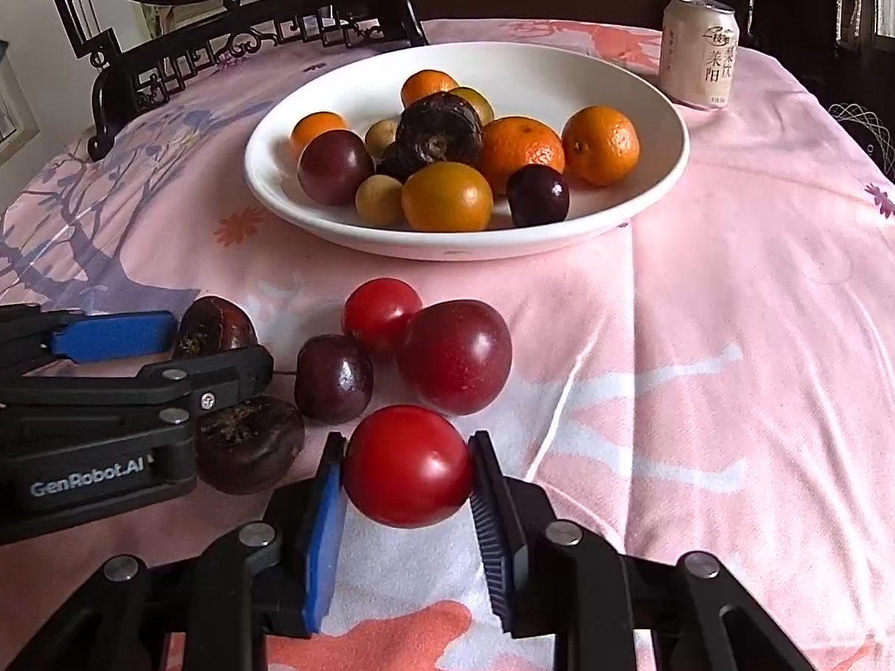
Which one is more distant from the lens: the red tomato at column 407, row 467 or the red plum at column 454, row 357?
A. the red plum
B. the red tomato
A
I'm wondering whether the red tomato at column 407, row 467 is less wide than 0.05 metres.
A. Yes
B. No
A
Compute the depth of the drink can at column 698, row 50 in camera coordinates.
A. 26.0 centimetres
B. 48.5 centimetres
A
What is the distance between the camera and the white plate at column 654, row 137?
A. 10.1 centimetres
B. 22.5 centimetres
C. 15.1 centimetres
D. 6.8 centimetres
B
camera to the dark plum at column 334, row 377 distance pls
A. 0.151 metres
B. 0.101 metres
A
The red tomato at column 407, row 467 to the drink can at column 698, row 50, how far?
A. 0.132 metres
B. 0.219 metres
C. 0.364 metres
C
